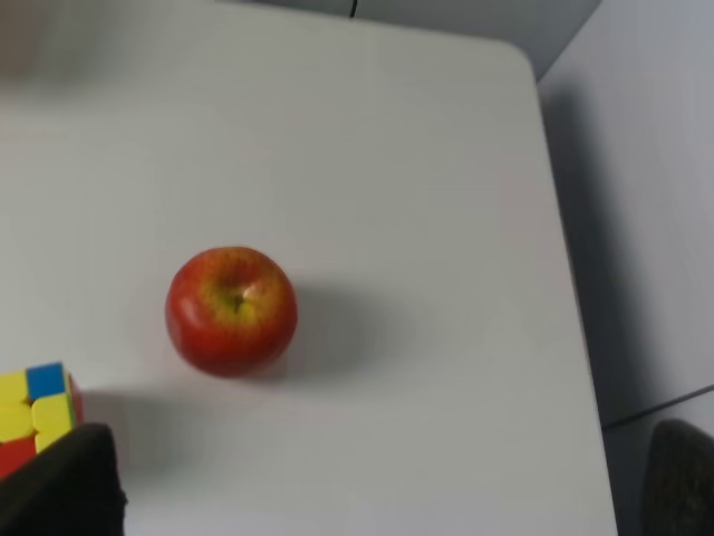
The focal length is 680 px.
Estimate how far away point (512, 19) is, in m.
0.71
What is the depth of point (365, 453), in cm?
45.3
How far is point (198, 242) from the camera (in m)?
0.49
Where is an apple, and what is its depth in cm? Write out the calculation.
Position in the image: (231, 306)
Edge pixels: (165, 311), (296, 311)
Apparent size = 296 − 165 = 131 px
Physical size ≈ 7.7 cm
Depth = focal length × physical size ÷ apparent size = 680 × 7.7 ÷ 131 = 40.0 cm
